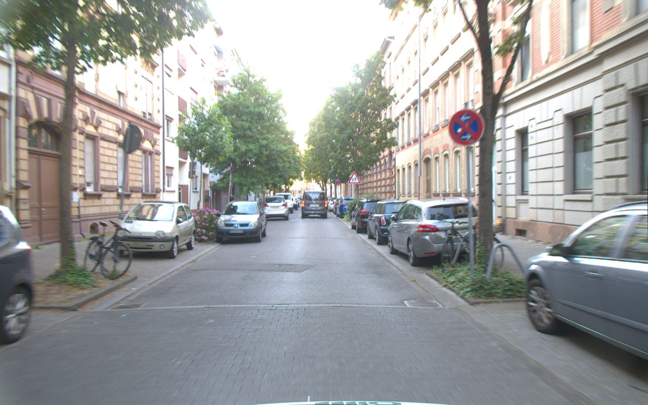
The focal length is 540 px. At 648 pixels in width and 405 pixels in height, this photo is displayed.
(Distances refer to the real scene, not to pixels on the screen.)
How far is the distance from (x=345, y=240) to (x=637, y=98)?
10.8 metres

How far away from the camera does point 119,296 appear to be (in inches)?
361

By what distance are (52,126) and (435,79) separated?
62.0 feet

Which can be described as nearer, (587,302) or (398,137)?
(587,302)

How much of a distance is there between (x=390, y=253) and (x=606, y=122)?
6.27 m

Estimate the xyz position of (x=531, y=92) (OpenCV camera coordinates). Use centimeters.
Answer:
(627, -315, 1694)

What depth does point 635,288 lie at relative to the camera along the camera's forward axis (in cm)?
445

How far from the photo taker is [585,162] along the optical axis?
48.0ft

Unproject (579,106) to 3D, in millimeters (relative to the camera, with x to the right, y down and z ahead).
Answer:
(6375, -2246, 13866)

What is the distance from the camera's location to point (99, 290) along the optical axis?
9260 millimetres

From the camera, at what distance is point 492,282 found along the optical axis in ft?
28.1

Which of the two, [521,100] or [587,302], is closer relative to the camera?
[587,302]

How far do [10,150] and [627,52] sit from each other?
605 inches

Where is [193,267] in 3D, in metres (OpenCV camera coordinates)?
(-3.22, 1.56, 12.94)

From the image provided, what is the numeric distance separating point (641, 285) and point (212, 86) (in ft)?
145

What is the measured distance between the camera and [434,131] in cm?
2988

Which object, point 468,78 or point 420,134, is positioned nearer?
point 468,78

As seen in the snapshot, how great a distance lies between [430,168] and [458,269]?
21353 millimetres

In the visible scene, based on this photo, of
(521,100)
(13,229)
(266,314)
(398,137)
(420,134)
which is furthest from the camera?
(398,137)

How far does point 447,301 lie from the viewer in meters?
8.46

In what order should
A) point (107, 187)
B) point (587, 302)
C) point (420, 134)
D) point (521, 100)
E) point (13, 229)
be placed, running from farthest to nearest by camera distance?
1. point (420, 134)
2. point (107, 187)
3. point (521, 100)
4. point (13, 229)
5. point (587, 302)

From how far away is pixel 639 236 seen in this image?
15.2ft

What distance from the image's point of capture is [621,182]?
11.8 metres
